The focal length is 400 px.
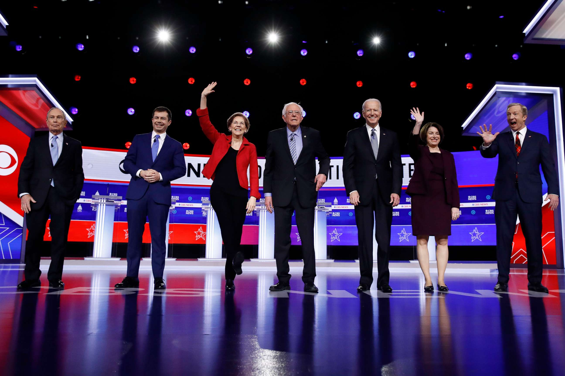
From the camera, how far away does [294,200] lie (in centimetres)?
304

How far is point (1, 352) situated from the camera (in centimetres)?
114

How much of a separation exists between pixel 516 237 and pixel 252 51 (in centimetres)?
650

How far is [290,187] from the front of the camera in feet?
9.95

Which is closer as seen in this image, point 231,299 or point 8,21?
point 231,299

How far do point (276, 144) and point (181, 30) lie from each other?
6.23m

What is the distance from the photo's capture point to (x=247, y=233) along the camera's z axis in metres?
8.92

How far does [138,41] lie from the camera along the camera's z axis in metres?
8.32

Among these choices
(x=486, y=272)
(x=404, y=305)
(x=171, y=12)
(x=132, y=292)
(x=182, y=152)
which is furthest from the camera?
(x=171, y=12)

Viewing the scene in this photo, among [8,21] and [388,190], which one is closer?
[388,190]

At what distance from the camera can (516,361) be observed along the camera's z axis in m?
1.11

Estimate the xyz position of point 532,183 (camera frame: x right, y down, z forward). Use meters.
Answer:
(2.05, -0.04, 3.29)

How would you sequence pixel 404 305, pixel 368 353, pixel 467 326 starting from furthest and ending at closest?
pixel 404 305
pixel 467 326
pixel 368 353

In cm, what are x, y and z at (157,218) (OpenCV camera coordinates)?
(-96, 24, 309)

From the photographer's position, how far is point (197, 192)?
30.4 feet

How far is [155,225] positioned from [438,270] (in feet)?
7.31

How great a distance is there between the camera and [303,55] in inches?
348

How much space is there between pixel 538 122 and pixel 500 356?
6.85 m

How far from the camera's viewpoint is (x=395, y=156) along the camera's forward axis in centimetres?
314

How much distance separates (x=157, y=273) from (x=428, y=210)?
2.15 m

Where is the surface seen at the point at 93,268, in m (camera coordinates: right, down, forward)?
(-2.68, 1.15, 5.71)

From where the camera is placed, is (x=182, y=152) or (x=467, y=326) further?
(x=182, y=152)

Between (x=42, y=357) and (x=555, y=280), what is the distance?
449 cm
